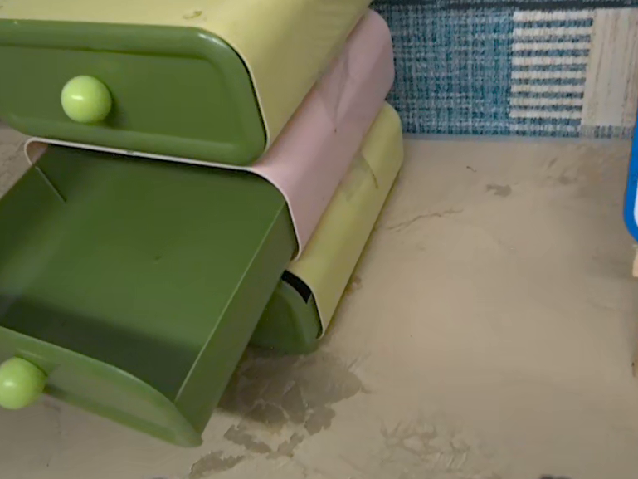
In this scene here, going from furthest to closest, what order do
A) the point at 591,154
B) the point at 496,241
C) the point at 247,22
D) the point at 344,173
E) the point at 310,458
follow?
the point at 591,154 → the point at 496,241 → the point at 344,173 → the point at 310,458 → the point at 247,22

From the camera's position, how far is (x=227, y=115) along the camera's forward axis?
0.288 m

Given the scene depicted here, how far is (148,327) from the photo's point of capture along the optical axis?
0.350m

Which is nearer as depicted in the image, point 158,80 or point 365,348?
point 158,80

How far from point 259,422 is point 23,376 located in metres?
0.145

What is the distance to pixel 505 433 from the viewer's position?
339mm

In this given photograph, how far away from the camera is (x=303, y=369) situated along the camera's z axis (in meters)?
0.400

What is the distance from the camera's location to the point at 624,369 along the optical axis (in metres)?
0.350

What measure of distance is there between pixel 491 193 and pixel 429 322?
5.69 inches

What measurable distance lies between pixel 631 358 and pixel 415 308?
0.147 meters

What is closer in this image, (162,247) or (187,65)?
(187,65)

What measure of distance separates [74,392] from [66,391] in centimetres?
1.1

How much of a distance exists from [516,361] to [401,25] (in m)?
0.323

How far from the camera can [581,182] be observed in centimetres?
47.3

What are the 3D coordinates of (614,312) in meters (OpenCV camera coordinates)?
(0.206, 0.047, 0.379)

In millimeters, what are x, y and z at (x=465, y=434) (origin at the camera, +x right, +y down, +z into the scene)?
(91, 109, 343)

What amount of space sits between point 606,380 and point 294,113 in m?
0.249

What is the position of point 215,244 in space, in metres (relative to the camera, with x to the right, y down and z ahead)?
(-0.067, 0.002, 0.376)

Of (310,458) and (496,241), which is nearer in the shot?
(310,458)

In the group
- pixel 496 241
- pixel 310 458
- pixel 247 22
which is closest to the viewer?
pixel 247 22

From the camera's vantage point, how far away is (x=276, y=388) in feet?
1.289

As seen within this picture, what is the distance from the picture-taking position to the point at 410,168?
0.534m

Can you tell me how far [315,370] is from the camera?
15.60 inches
